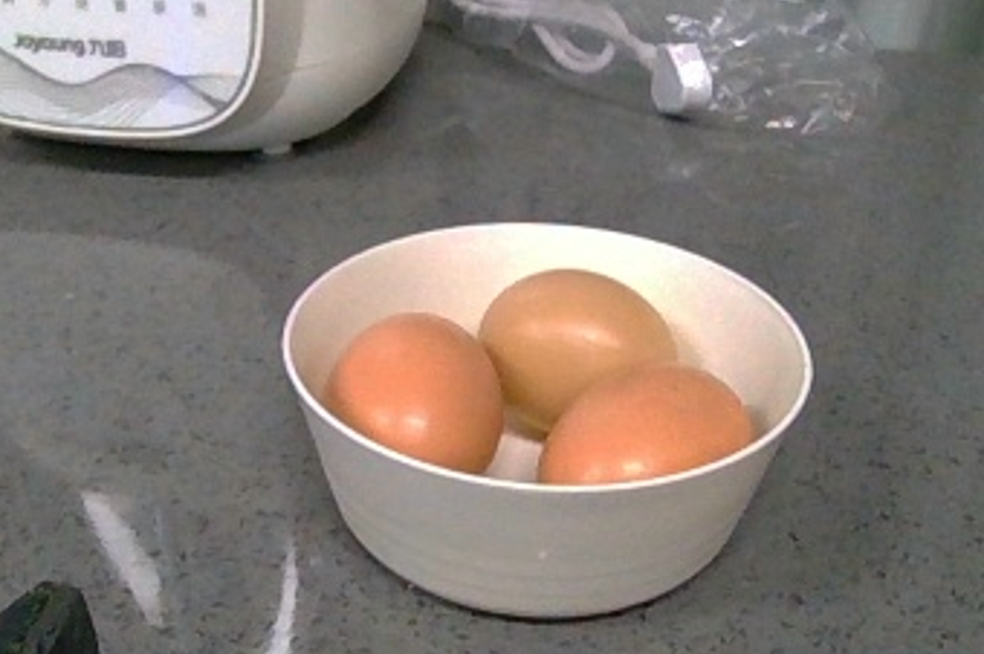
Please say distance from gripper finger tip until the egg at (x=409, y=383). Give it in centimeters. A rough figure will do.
16 cm
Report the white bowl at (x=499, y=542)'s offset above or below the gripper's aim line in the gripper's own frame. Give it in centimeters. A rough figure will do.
down: 8 cm
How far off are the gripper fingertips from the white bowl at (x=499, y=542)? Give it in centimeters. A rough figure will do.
13 cm
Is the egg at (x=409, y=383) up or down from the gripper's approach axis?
down
